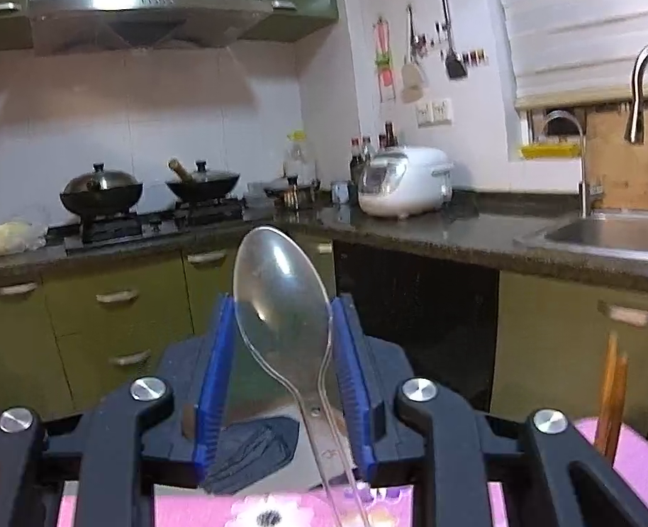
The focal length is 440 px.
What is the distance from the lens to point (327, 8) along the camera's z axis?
1.714 m

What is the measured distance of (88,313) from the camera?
1236 millimetres

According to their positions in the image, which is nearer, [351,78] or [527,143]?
[527,143]

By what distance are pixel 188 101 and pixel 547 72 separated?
152.8 cm

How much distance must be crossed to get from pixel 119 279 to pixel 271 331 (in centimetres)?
131.8

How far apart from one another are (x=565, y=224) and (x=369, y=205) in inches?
24.14

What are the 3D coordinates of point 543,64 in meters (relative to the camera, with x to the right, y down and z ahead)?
(0.758, -0.630, 1.224)

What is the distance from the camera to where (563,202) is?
123.1cm

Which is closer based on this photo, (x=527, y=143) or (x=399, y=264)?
(x=399, y=264)

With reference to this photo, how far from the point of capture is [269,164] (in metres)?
2.116

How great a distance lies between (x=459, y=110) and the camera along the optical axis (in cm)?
149.5

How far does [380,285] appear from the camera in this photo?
121.4 centimetres

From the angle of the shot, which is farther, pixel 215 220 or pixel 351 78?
pixel 351 78

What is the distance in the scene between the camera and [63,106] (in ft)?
5.005

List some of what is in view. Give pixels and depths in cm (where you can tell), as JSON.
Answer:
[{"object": "rice cooker", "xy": [403, 175], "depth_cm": 129.5}, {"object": "clear plastic spoon", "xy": [286, 303]}, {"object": "sink", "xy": [641, 232], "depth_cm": 80.5}, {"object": "pink floral cloth", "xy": [286, 516], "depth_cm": 34.6}]

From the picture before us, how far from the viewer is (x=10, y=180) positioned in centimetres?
144.5

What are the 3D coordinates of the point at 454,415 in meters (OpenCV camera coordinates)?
(0.025, 0.029, 0.077)

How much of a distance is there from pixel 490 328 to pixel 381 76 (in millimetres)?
1276
